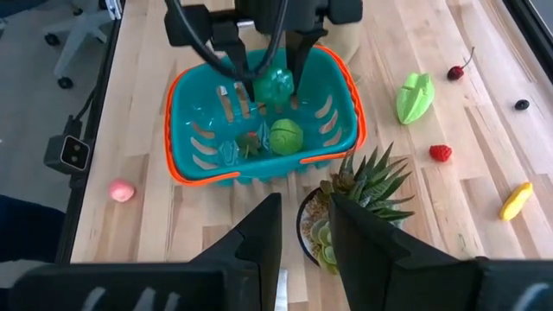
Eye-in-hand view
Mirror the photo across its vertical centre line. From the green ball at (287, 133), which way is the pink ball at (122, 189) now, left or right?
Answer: Right
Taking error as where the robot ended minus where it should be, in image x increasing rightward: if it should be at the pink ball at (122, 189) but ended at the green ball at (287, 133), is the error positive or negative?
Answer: Positive
